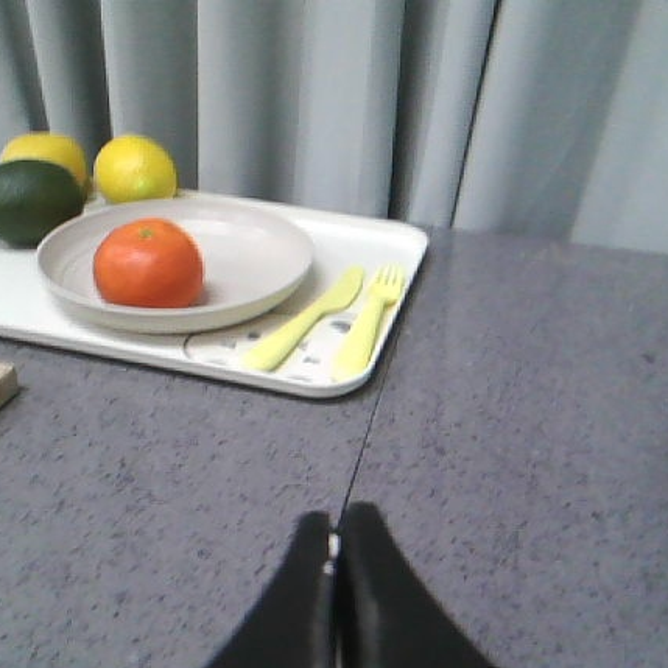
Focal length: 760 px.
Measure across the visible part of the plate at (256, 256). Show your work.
Real size ~ 19.4 cm
Opposite edges: (38, 264), (310, 264)
Apparent size = 310 - 38 = 272 px
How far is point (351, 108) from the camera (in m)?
0.677
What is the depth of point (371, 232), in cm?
67.0
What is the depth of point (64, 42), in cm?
71.9
